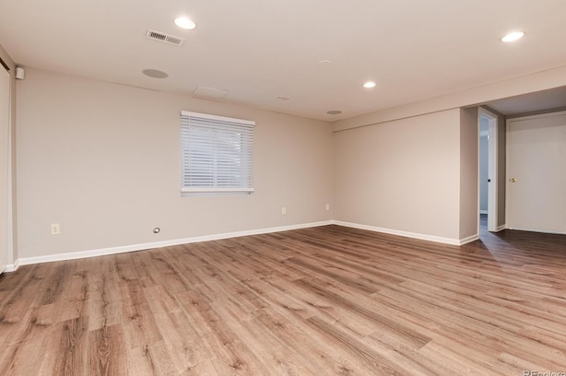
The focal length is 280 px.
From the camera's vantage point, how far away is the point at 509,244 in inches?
167

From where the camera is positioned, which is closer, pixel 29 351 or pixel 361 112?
pixel 29 351

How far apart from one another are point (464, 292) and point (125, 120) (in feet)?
14.8

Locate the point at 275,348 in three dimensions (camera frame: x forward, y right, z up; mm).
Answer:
(1651, -45, -954)

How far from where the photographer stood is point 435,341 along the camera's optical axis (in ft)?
5.61

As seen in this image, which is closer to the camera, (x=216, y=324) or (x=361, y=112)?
(x=216, y=324)

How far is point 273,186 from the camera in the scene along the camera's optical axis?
537cm

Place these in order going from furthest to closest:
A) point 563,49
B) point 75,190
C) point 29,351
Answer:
1. point 75,190
2. point 563,49
3. point 29,351

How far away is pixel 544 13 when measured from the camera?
2189 millimetres

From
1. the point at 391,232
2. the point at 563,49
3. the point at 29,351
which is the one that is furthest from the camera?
the point at 391,232

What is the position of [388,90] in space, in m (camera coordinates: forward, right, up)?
(4.07, 1.57, 1.44)

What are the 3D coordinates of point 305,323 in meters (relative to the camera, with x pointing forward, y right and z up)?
(1.93, 0.16, -0.95)

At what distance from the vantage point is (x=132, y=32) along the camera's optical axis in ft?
8.30

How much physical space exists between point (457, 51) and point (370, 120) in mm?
2563

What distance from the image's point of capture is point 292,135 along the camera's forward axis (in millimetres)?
5619

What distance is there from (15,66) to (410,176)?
5677mm

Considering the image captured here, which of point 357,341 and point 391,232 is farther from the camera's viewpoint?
point 391,232

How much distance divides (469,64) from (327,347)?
3.38m

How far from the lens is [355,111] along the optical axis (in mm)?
5272

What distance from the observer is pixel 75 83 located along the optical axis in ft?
11.7

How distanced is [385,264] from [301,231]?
230 cm

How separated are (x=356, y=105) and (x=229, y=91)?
7.28 feet

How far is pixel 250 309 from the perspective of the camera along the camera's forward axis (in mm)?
2165
